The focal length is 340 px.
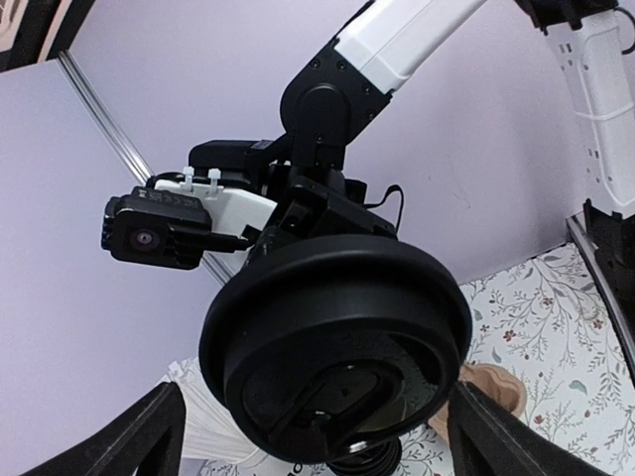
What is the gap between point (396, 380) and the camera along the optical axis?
0.087m

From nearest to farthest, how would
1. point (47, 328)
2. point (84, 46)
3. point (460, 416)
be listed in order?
point (460, 416) → point (47, 328) → point (84, 46)

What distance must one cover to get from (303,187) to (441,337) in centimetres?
10.6

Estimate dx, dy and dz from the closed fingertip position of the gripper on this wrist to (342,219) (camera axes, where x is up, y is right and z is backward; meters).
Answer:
(0.058, 0.013, -0.072)

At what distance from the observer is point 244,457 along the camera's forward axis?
363 millimetres

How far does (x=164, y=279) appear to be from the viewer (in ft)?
2.280

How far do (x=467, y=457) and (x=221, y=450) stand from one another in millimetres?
377

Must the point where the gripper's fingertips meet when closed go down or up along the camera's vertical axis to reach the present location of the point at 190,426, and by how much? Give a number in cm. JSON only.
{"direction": "down", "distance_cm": 19.4}

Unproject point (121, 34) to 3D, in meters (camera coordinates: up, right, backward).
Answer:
(0.435, -0.422, -0.568)

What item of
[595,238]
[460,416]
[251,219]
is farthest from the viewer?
[595,238]

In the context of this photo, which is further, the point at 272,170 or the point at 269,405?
the point at 272,170

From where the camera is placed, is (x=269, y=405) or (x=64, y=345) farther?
(x=64, y=345)

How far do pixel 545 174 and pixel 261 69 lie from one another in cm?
52.1

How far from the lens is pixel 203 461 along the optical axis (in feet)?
1.833

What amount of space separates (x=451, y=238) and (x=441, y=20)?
0.456 m

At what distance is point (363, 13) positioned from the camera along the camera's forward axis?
0.653ft

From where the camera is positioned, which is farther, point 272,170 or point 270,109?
point 270,109

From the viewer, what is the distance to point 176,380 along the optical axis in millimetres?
404

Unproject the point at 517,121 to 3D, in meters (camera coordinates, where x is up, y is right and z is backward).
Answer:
(0.178, 0.322, -0.452)

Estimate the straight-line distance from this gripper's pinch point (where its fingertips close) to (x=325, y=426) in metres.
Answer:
0.016

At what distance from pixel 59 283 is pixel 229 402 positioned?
0.619 m

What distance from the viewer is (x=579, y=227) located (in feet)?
1.495

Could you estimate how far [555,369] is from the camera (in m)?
0.313

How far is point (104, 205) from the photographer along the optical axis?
25.05 inches

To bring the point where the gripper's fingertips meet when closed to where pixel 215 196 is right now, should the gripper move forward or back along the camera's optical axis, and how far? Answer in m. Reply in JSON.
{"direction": "forward", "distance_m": 0.079}

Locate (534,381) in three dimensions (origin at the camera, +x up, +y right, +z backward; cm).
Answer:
(-17.8, 26.4, -32.2)

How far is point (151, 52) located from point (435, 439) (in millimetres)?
826
